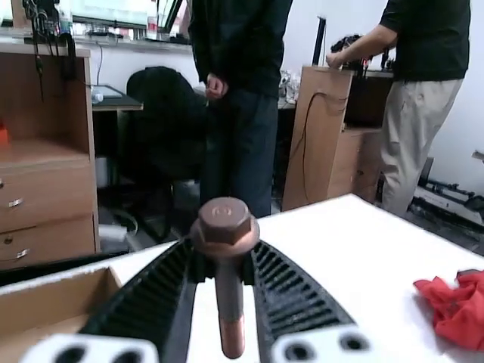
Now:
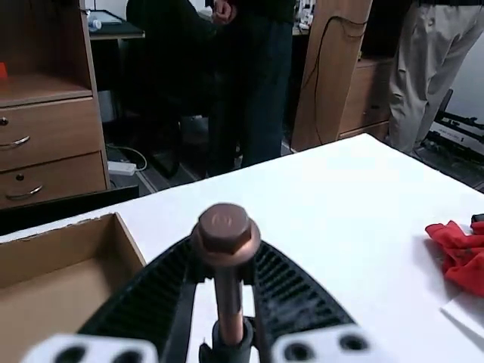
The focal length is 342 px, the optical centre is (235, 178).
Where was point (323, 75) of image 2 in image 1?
[309, 144]
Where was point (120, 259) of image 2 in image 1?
hidden
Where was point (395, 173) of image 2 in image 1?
[381, 232]
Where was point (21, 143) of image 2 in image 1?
[15, 205]
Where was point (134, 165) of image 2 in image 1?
[124, 228]
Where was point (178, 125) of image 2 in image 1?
[170, 191]
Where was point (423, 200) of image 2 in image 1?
[409, 258]
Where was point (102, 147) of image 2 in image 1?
[95, 210]
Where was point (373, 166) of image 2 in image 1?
[359, 226]
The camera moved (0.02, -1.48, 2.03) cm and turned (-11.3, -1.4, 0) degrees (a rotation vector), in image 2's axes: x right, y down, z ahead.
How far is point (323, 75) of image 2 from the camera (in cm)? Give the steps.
Same point in image 1: (309, 144)
Lens distortion: small
With the camera's turn undone = (309, 144) rotated by (11.3, 1.4, 0) degrees = (321, 73)
Parallax in x = 321 - 323 = -2 px, too small to triangulate
Estimated depth ≈ 144.4 cm
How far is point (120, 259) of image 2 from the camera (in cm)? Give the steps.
Same point in image 1: hidden, so can't triangulate
Estimated depth ≈ 34.4 cm
